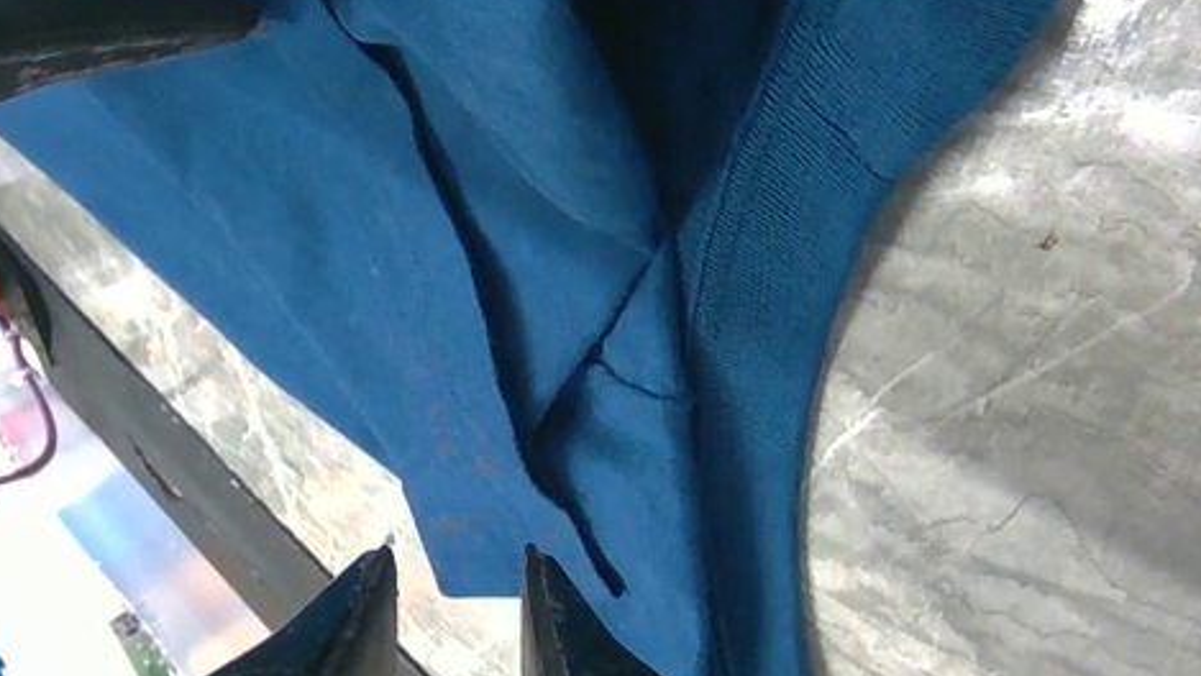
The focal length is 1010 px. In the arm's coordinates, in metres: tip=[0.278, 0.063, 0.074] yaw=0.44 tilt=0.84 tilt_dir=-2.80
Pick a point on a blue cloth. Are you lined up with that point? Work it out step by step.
Blue cloth: pixel (564, 34)
Going straight down, the gripper lands at: (687, 413)
Offset right in the picture ≈ -0.019 m
Offset up in the picture ≈ 0.064 m
Picture right, in the arm's axes = (cos(yaw), sin(yaw)) = (cos(0.44), sin(0.44)) = (0.905, 0.426)
Picture up, in the arm's axes = (-sin(yaw), cos(yaw)) = (-0.426, 0.905)
Move = offset right × picture right + offset up × picture up = -0.019 × (0.905, 0.426) + 0.064 × (-0.426, 0.905) = (-0.044, 0.050) m
Target = tip + move = (0.278, 0.063) + (-0.044, 0.050) = (0.234, 0.113) m
Distance to move = √((-0.044)² + 0.050²) = 0.067 m
Lined up (within 0.02 m)? 0.067 ≥ 0.02, so no
